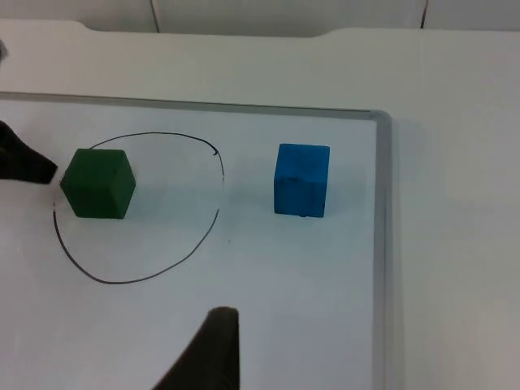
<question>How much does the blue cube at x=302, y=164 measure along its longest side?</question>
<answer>It comes to about 6.7 cm.</answer>
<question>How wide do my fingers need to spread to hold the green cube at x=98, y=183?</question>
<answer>Something like 7.3 cm.</answer>
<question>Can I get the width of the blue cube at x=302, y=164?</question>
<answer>Something like 4.6 cm.</answer>
